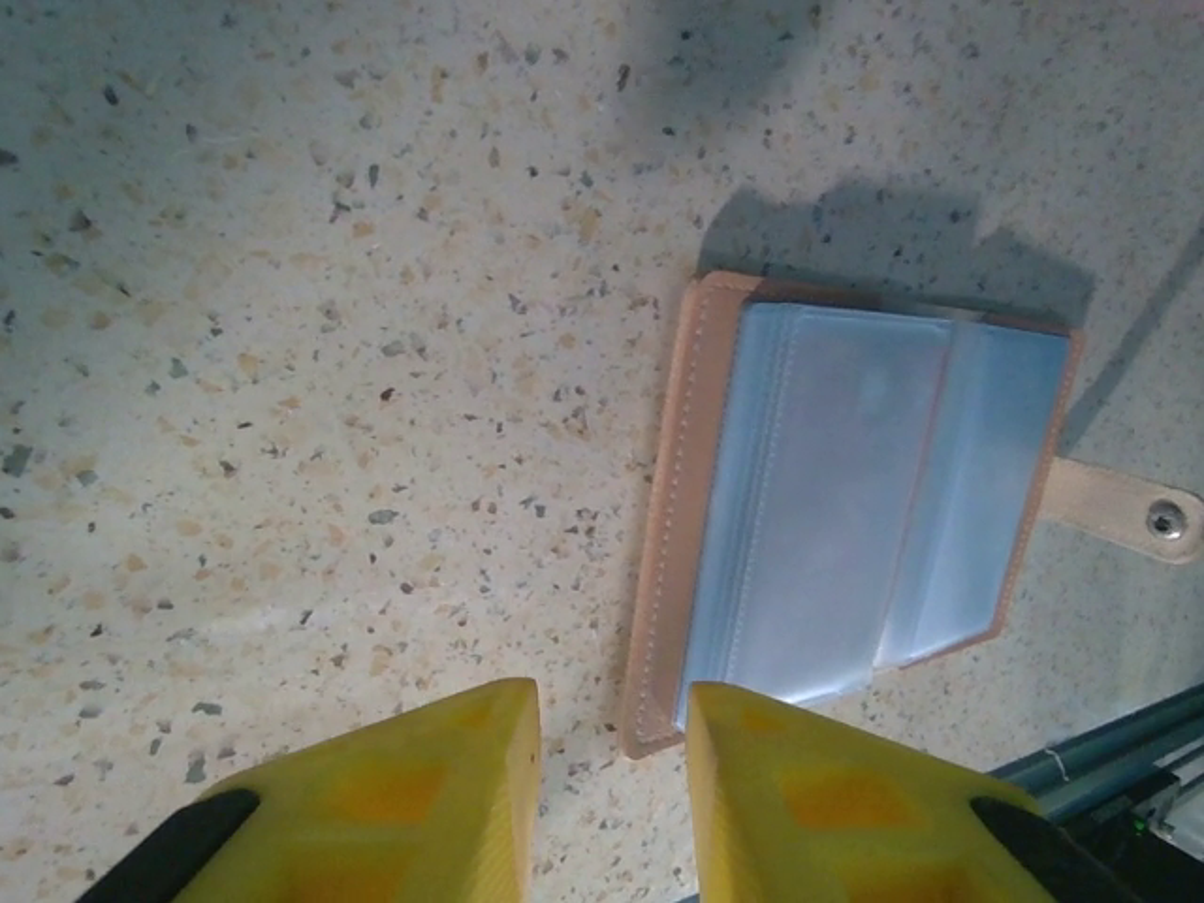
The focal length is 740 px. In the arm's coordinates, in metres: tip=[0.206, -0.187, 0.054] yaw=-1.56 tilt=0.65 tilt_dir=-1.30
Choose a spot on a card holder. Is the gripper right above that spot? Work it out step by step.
Card holder: at (856, 499)
Spot straight below the gripper: (458, 578)
Offset right in the image ≈ 0.092 m
Offset up in the image ≈ -0.001 m
Image right, in the arm's axes = (cos(yaw), sin(yaw)) = (cos(-1.56), sin(-1.56)) = (0.011, -1.000)
Image up, in the arm's axes = (-sin(yaw), cos(yaw)) = (1.000, 0.011)
Move = offset right * image right + offset up * image up = 0.092 * (0.011, -1.000) + (-0.001) * (1.000, 0.011) = (0.000, -0.092) m
Target = tip + move = (0.206, -0.187) + (0.000, -0.092) = (0.206, -0.279) m
Distance to move = sqrt(0.000^2 + (-0.092)^2) = 0.092 m
Lined up (within 0.02 m)? 0.092 >= 0.02, so no
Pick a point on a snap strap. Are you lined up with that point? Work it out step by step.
Snap strap: at (1129, 512)
Spot straight below the gripper: (458, 578)
Offset right in the image ≈ 0.200 m
Offset up in the image ≈ -0.024 m (measured in the arm's xy plane; from this camera angle, the point appears above the landing spot)
Image right, in the arm's axes = (cos(yaw), sin(yaw)) = (cos(-1.56), sin(-1.56)) = (0.011, -1.000)
Image up, in the arm's axes = (-sin(yaw), cos(yaw)) = (1.000, 0.011)
Move = offset right * image right + offset up * image up = 0.200 * (0.011, -1.000) + (-0.024) * (1.000, 0.011) = (-0.022, -0.200) m
Target = tip + move = (0.206, -0.187) + (-0.022, -0.200) = (0.184, -0.387) m
Distance to move = sqrt((-0.022)^2 + (-0.200)^2) = 0.201 m
Lined up (within 0.02 m)? 0.201 >= 0.02, so no
